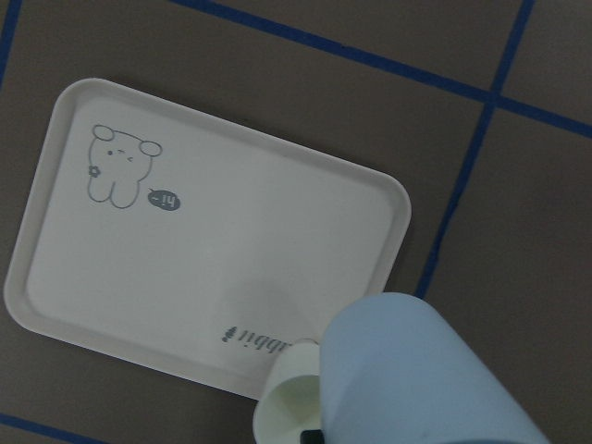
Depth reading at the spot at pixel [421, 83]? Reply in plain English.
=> Relative to the camera, the spot at pixel [421, 83] sits at a depth of 362 mm.
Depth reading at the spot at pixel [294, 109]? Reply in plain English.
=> Relative to the camera, the spot at pixel [294, 109] sits at a depth of 363 mm.
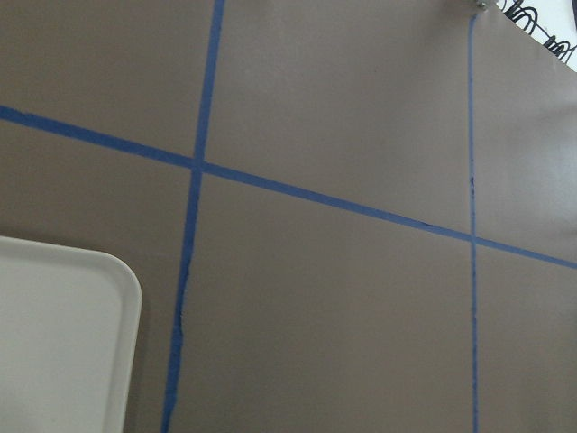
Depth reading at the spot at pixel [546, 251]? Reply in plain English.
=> Relative to the camera, the spot at pixel [546, 251] sits at a depth of 684 mm.
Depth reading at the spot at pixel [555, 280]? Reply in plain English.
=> Relative to the camera, the spot at pixel [555, 280] sits at a depth of 688 mm.
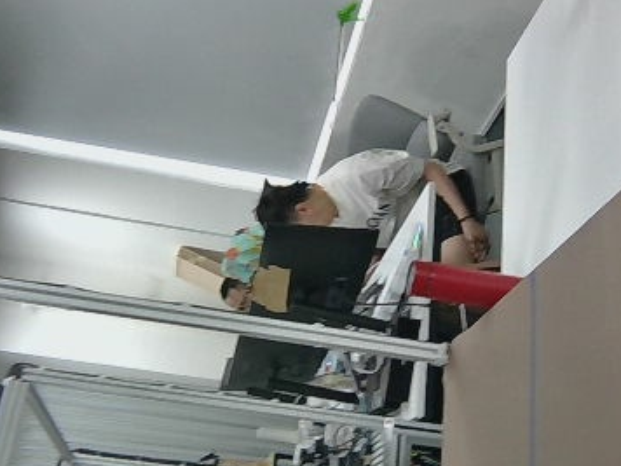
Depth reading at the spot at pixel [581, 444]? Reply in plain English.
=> Relative to the camera, the spot at pixel [581, 444] sits at a depth of 913 mm.
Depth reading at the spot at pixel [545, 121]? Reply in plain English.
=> Relative to the camera, the spot at pixel [545, 121] sits at a depth of 1500 mm.
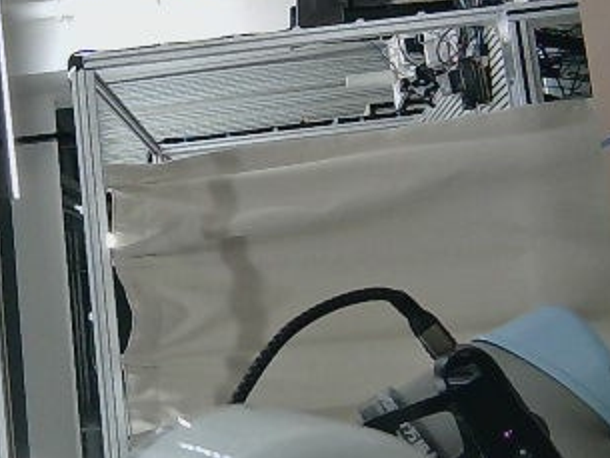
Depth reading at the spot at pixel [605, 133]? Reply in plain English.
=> Relative to the camera, the spot at pixel [605, 133] sits at a depth of 1351 mm.
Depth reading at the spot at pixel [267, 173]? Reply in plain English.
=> Relative to the camera, the spot at pixel [267, 173] sits at a depth of 1951 mm.
